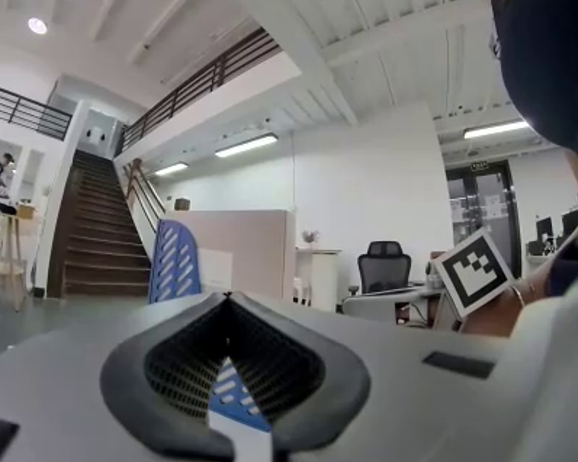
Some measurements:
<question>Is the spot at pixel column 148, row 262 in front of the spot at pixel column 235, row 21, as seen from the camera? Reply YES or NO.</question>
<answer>YES</answer>
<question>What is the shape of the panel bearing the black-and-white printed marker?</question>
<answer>Approximately square</answer>
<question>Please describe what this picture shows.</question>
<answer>The picture shows a dark gripper in the foreground over a grey surface, with a blue slotted object, a black-and-white marker, an office chair and a staircase beyond.</answer>
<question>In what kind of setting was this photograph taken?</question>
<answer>It was taken indoors, in a bright, white-walled office-like space with a staircase and an upper level.</answer>
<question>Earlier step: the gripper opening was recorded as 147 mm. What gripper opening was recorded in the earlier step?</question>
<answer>147 mm</answer>
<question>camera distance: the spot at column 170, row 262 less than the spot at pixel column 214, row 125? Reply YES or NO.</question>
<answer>YES</answer>
